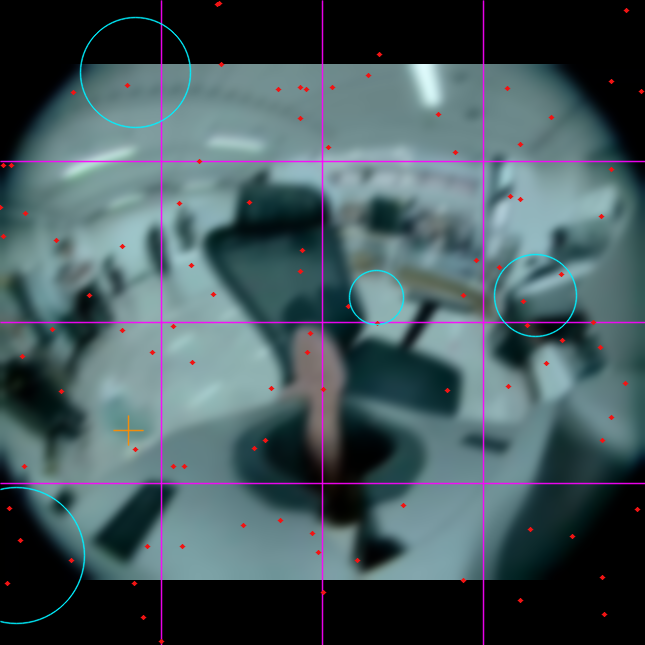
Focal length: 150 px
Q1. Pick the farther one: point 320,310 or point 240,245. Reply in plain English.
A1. It's point 320,310.

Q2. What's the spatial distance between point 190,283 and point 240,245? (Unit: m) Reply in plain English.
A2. Straight line: 2.55 m.

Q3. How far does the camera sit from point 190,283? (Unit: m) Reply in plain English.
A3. Estimated at 2.00 m.

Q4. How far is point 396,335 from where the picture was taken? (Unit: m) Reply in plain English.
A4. Point 396,335 sits about 1.49 m away.

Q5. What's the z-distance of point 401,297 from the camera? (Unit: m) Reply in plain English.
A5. 2.12 m or so.

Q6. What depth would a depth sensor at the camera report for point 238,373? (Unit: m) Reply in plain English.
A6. Looks like 1.08 m.

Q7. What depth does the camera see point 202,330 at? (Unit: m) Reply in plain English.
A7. Roughly 1.45 m from the viewpoint.

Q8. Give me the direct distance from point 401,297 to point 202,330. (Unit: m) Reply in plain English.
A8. My estimate is 2.66 m.

